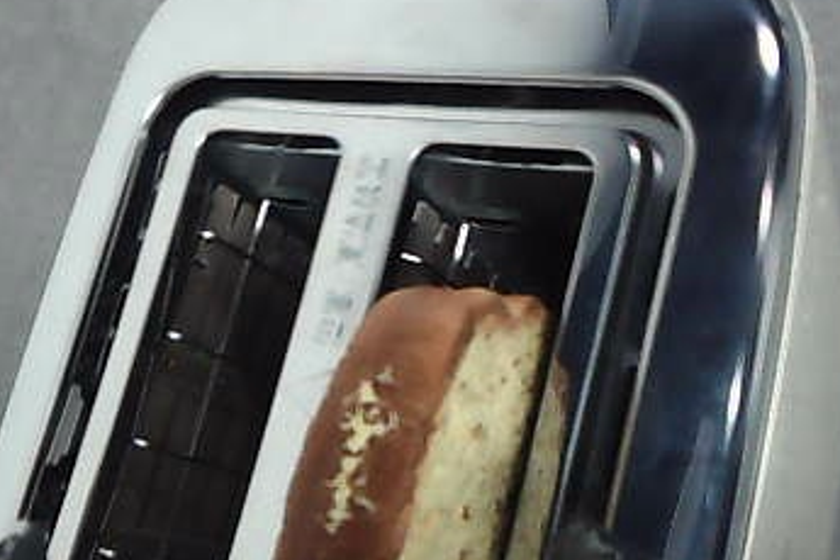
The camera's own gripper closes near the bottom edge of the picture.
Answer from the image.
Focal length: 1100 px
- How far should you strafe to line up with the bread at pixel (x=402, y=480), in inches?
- It's 0.5 in right.
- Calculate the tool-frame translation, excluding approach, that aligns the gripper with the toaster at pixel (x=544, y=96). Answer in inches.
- Move 1.8 in right and 1.6 in up.
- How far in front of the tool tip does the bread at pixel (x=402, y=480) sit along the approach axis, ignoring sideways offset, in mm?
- About 19 mm, forward only.
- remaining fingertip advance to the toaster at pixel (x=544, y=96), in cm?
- 9.8 cm from the fingertips.
